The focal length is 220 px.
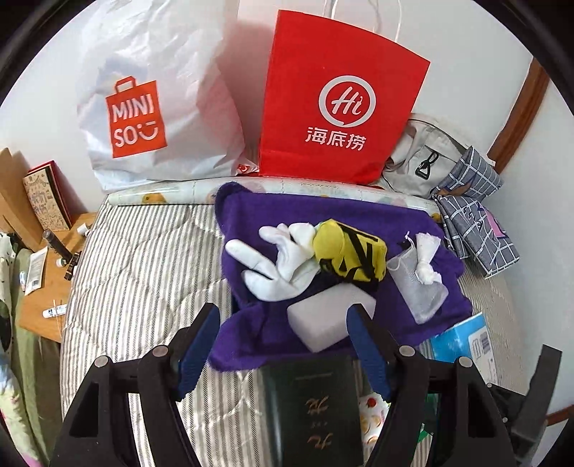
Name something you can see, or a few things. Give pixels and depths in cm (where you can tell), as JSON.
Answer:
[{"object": "white sponge", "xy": [328, 318], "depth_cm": 19.6}, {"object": "glove", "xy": [288, 263], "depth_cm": 23.2}, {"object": "purple towel", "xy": [323, 216]}]

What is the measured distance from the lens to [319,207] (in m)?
0.303

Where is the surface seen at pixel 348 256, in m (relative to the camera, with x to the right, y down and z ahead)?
(0.076, 0.008, 0.247)

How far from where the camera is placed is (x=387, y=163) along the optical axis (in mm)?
387

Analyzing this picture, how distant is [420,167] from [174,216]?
17.60 inches

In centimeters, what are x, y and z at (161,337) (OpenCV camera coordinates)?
(-13.4, 9.6, 20.1)

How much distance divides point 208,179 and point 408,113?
32.9cm

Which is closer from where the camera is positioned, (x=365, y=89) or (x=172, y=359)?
(x=172, y=359)

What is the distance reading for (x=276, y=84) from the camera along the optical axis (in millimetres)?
229

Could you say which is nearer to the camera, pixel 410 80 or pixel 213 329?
pixel 213 329

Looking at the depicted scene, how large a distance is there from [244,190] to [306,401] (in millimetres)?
248

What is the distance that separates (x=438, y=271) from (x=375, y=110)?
0.272 metres

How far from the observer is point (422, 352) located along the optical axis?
235 millimetres

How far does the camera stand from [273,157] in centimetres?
33.5

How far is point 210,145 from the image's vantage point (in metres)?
0.257

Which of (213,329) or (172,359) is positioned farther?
(213,329)

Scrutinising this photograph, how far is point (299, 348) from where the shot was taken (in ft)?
0.701

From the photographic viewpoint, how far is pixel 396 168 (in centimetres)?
38.7
